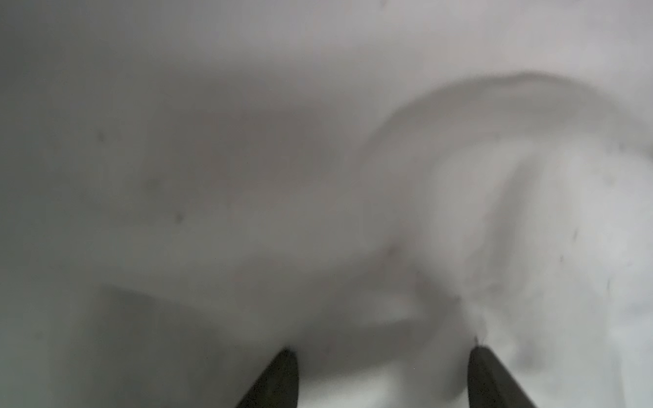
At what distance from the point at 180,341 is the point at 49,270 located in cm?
3.3

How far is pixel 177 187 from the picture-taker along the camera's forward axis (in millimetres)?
86

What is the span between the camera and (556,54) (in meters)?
0.07

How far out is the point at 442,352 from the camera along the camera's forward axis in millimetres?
102

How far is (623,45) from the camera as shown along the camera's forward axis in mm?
74

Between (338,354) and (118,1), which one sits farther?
(338,354)

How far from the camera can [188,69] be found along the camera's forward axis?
0.259 ft

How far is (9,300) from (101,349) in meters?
0.02

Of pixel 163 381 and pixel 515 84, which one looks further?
pixel 163 381

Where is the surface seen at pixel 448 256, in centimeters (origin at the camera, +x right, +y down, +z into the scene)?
(3.7, 1.5, 9.4)

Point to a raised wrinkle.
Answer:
[499,149]

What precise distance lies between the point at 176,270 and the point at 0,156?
0.04 metres

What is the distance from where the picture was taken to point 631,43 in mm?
74

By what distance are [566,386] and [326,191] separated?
0.346 ft

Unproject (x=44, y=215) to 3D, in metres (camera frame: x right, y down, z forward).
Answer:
(-0.061, 0.002, 0.086)

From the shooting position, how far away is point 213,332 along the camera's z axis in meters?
0.10

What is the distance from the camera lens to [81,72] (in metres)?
0.08

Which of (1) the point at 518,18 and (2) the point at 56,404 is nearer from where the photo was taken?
(1) the point at 518,18
